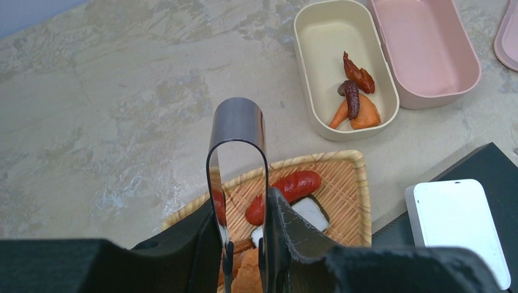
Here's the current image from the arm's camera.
Q1. How far left or right should I steer the arm to line up with the basket located at (340, 195) (centimetres)? Roughly is fine.
A1. Right: 9 cm

Q2. Find the left/right offset of the pink lid located at (506, 41) relative to the tips of the gripper. Use centimetres. Roughly is fine.
A2. Right: 34 cm

Q3. What's the approach-axis offset to the pink lid located at (506, 41) from the fingertips (centimetres)? Roughly is fine.
A3. Approximately 26 cm

